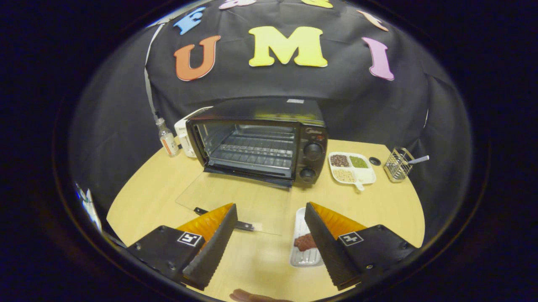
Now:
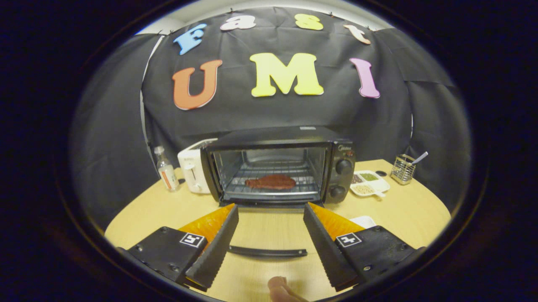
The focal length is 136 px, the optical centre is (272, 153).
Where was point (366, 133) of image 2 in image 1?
[372, 113]
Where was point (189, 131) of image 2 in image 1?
[191, 100]
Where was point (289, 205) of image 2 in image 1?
[262, 177]
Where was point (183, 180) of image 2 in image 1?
[181, 146]
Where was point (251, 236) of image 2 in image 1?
[223, 200]
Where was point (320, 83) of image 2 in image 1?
[325, 56]
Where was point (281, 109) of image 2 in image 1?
[279, 79]
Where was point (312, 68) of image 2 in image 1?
[317, 41]
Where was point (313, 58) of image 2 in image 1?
[319, 31]
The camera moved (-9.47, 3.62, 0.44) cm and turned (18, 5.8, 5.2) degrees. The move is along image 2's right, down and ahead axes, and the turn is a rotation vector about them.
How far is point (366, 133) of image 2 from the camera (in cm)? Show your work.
In image 1: (372, 113)
Lens distortion: too large to triangulate
Depth by eye ≈ 62.2 cm
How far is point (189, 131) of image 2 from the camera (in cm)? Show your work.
In image 1: (191, 100)
Lens distortion: too large to triangulate
Depth by eye ≈ 62.3 cm
